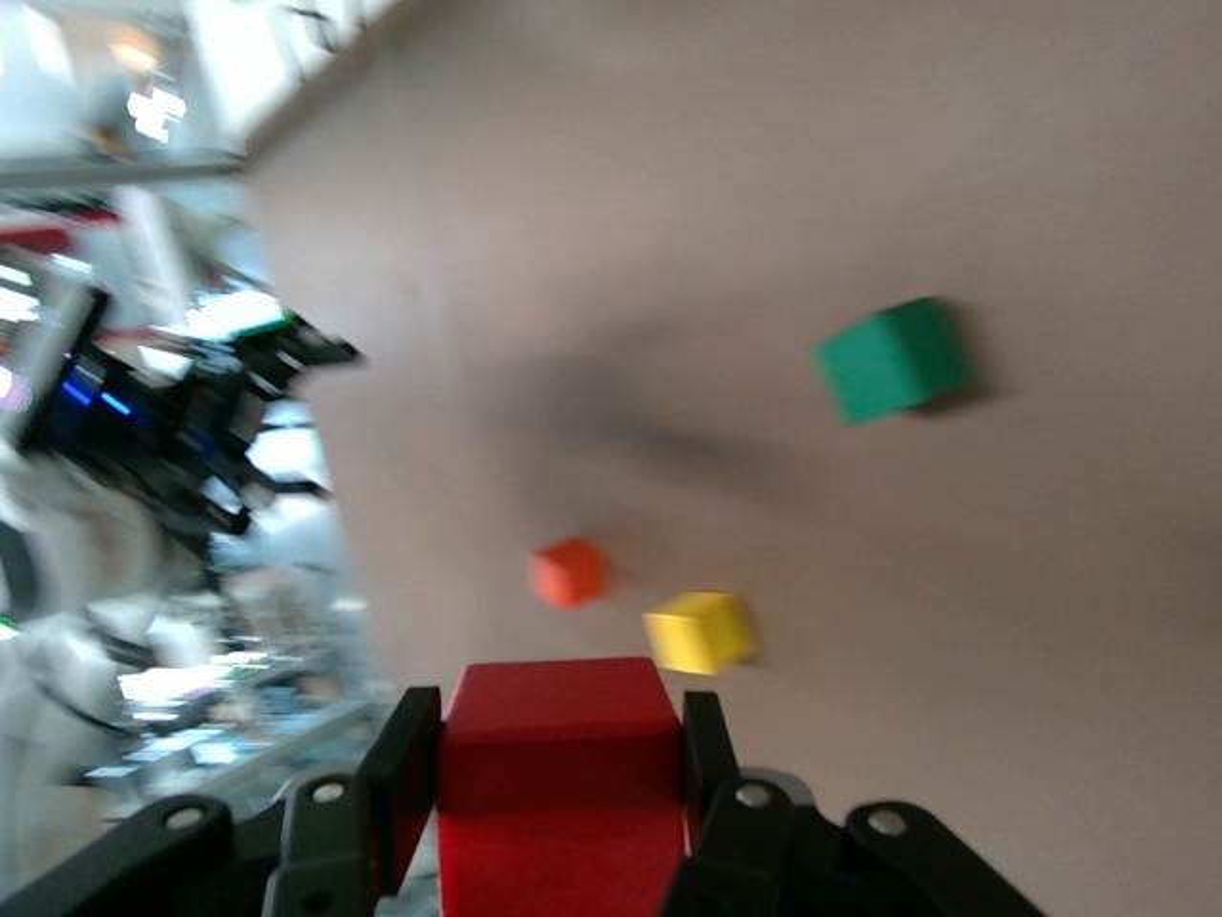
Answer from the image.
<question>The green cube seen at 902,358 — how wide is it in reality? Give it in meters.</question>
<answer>0.048 m</answer>
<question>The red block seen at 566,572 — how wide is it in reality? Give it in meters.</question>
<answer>0.073 m</answer>
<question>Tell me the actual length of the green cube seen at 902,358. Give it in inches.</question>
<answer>2.7 in</answer>
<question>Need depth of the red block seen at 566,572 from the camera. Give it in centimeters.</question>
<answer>71.0 cm</answer>
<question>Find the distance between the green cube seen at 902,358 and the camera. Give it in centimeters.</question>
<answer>35.8 cm</answer>
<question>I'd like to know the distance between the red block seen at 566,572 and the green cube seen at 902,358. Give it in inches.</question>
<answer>16.9 in</answer>
